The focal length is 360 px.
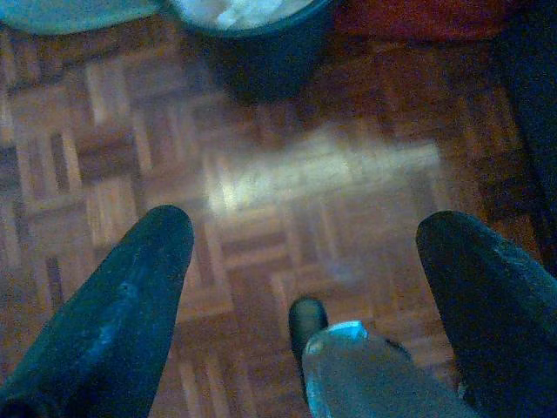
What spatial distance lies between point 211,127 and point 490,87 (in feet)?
1.78

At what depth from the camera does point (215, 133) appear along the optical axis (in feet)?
2.25

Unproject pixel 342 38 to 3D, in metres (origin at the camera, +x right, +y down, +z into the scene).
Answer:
(0.121, -0.329, 0.684)

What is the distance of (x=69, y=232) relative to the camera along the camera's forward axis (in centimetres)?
67.8

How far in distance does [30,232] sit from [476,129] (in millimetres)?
877

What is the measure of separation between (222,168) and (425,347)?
49.5cm

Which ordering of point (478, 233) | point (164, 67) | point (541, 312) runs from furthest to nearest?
1. point (164, 67)
2. point (478, 233)
3. point (541, 312)

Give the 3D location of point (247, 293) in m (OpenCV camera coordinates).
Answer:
(-0.061, 0.159, 0.657)

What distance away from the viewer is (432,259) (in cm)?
9.5

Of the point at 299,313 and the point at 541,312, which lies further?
the point at 299,313

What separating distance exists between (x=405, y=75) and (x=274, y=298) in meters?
0.49

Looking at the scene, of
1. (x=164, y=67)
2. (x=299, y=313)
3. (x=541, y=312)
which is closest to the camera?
(x=541, y=312)

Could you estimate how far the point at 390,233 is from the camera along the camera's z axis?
0.65m

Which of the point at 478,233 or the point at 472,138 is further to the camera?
the point at 472,138

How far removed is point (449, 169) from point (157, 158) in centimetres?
55.4

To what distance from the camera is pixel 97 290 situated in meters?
0.06

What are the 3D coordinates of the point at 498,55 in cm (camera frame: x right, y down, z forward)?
(40.7, -28.4, 65.1)

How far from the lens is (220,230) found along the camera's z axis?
0.66m

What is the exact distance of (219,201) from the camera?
26.42 inches

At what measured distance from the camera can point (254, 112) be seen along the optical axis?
0.69m

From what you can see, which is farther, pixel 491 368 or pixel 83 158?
pixel 83 158

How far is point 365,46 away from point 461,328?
702mm

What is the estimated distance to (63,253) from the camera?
2.212 ft
